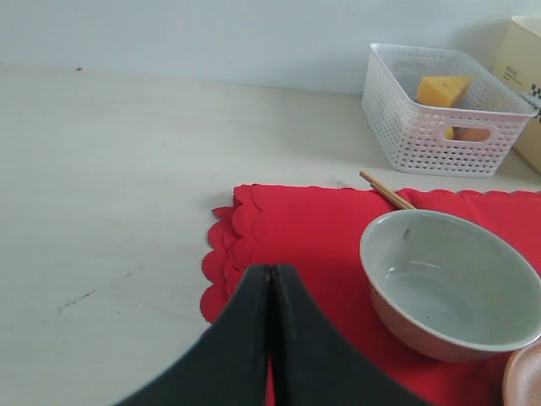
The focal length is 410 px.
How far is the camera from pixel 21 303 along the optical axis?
30.4cm

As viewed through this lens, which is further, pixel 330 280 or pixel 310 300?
pixel 330 280

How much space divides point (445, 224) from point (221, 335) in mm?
306

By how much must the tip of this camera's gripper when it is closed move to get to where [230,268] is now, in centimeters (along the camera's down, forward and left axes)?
(3.8, 22.4, 3.4)

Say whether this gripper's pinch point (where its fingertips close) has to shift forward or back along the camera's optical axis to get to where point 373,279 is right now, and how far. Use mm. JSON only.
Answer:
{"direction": "forward", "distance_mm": 165}

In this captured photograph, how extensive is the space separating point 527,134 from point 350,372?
581 mm

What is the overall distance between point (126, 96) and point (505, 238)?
0.50 meters

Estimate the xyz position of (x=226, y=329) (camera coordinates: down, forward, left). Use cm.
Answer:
(2.8, 8.1, 0.8)

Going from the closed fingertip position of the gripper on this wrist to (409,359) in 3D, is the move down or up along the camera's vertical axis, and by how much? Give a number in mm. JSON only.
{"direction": "down", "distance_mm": 90}

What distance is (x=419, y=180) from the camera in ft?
1.61

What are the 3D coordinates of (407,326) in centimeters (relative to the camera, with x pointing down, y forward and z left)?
(9.0, 26.6, -8.8)

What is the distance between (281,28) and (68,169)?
358mm

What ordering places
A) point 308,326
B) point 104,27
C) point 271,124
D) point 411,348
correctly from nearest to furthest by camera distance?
1. point 308,326
2. point 411,348
3. point 271,124
4. point 104,27

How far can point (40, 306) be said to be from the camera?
0.30 meters

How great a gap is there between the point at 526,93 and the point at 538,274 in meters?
0.28

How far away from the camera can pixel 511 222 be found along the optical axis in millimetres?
430

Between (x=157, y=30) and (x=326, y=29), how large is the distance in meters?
0.25

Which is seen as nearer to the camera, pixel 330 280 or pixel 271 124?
pixel 330 280

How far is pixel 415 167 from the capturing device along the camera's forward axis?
49.7 cm

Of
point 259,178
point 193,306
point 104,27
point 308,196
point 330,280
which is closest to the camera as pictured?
point 193,306

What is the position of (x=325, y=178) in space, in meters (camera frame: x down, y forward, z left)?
(-0.007, 0.475, -0.064)

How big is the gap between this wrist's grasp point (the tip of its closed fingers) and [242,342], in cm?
4.4

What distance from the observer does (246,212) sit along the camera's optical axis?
39.5 cm

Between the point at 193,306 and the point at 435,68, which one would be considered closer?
the point at 193,306

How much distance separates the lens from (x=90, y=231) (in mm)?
369

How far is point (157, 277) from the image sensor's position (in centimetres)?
33.4

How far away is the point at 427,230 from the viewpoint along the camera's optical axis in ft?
1.14
